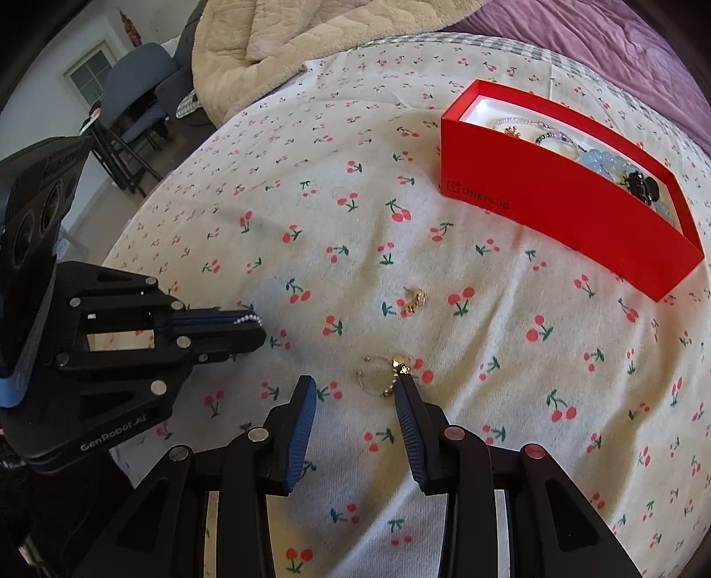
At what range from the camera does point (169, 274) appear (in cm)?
19.0

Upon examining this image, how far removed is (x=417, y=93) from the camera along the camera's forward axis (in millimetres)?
214

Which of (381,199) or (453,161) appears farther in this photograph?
(381,199)

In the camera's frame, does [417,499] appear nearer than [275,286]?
Yes

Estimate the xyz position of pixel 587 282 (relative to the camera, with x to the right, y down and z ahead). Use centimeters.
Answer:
(12.7, -1.7, 11.1)

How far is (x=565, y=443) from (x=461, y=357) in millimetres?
68

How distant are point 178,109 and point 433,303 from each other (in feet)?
4.025

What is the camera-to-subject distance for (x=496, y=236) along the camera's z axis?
13.5 centimetres

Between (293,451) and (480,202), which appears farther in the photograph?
(480,202)

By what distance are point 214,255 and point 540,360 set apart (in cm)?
21.3

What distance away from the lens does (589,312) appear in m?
0.104

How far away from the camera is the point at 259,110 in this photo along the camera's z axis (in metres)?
0.332

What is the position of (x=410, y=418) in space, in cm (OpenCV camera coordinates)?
(1.9, 3.7, 8.9)

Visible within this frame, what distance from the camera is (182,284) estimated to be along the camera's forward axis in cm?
17.7

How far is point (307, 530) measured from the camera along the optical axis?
0.092 metres

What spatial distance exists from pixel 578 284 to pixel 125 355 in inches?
8.65

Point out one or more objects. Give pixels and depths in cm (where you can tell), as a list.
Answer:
- beige blanket (284, 35)
- red box (573, 208): 10.4 cm

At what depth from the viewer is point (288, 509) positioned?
9.9 cm
